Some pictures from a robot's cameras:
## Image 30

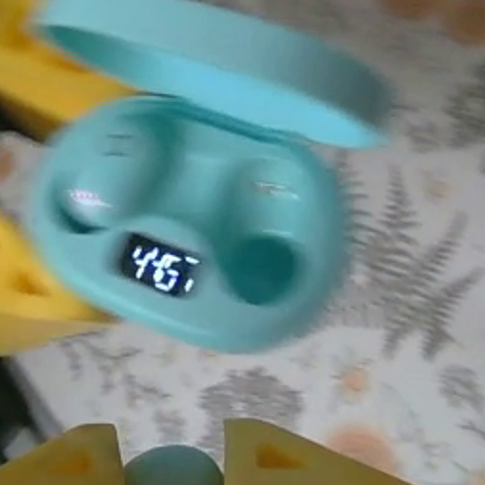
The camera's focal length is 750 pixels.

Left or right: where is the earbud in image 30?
Left.
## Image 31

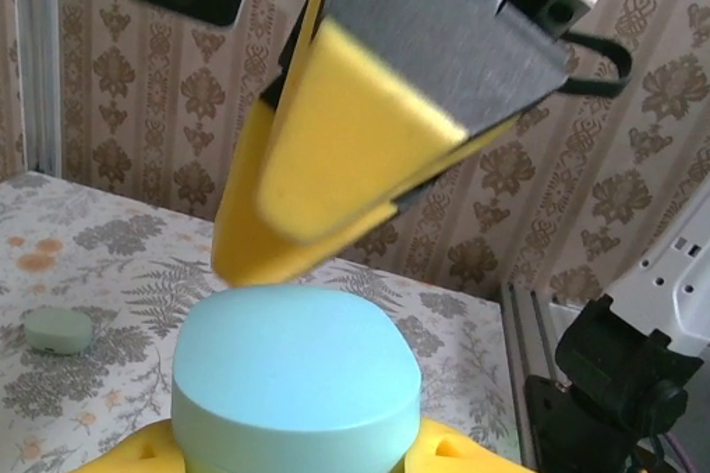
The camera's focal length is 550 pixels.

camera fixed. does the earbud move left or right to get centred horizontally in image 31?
Right.
